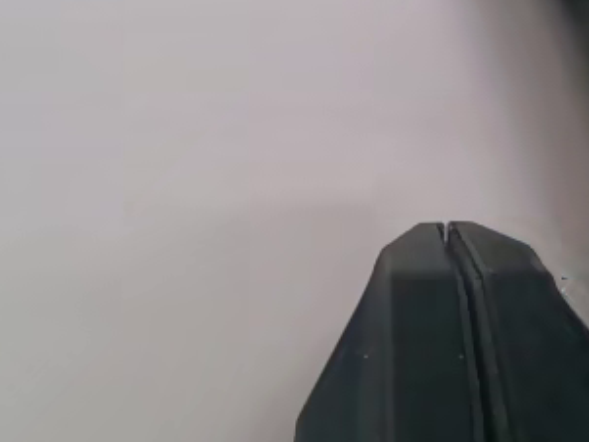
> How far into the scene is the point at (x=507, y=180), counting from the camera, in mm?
113 mm.
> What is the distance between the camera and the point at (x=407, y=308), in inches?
2.7 in.
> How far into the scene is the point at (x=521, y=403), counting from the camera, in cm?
6.0 cm.
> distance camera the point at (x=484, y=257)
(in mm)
75 mm.
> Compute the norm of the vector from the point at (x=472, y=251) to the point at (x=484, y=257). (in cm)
0.2 cm.
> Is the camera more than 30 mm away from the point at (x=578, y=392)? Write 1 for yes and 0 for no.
1
